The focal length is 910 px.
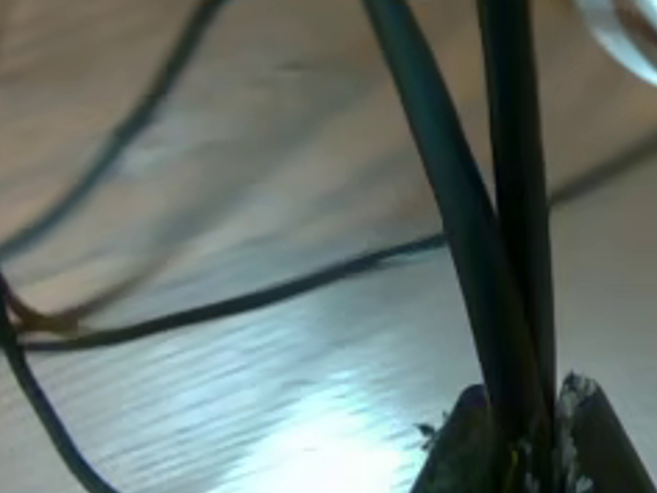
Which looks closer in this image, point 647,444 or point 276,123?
point 276,123

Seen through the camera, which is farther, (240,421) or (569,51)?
(240,421)

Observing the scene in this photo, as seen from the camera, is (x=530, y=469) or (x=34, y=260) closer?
(x=530, y=469)

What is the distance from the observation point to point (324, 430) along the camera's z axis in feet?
1.03

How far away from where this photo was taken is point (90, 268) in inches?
11.95

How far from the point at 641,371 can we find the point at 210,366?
143 mm

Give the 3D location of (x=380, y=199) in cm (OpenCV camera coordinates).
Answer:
(1.7, -1.5, 28.9)

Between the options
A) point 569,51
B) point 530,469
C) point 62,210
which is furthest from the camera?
point 62,210

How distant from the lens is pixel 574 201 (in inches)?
11.18

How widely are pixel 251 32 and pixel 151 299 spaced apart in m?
0.09

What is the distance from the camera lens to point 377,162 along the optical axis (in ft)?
0.94

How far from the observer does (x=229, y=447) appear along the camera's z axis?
319 mm

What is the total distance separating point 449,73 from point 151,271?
0.11 m

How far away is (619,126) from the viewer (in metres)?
0.28

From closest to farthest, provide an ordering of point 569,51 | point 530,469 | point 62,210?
point 530,469, point 569,51, point 62,210

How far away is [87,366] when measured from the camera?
31.4cm

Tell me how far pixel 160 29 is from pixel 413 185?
89 mm

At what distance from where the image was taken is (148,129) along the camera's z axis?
288mm

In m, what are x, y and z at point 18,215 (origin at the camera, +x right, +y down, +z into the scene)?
(-0.092, -0.010, 0.300)

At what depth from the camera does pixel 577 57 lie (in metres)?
0.27

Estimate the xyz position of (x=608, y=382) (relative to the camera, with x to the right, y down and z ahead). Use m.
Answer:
(0.095, 0.047, 0.301)

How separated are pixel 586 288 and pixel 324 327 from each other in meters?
0.09

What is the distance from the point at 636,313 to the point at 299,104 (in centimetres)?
13.0
